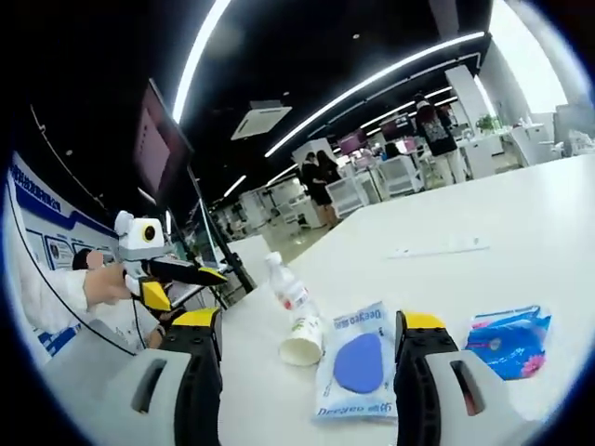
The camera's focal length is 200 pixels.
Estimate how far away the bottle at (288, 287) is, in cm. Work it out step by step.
Actual size ≈ 5.7 cm
Edge pixels: (276, 296), (300, 280)
Size in pixels = √((300 − 276)² + (296 − 280)²) = 29 px
Distance = focal length × actual size / size in pixels = 200 × 5.7 / 29 = 39.3 cm
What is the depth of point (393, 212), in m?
0.844
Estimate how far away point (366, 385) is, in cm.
18.6
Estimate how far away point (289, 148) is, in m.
5.651
